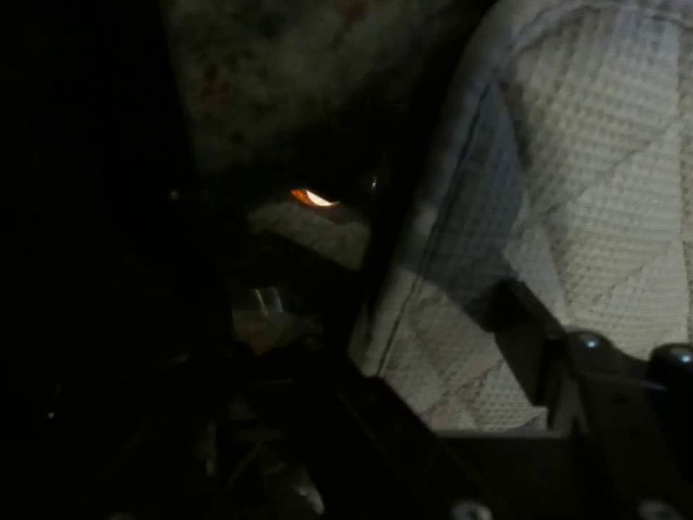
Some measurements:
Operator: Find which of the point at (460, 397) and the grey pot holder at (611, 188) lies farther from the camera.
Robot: point at (460, 397)
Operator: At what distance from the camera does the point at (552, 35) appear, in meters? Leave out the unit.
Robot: 0.129
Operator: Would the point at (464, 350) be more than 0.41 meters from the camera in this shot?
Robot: no
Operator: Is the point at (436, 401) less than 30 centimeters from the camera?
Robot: yes
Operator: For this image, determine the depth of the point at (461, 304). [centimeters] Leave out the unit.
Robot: 16.2
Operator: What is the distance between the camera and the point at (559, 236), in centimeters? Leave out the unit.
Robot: 16.0
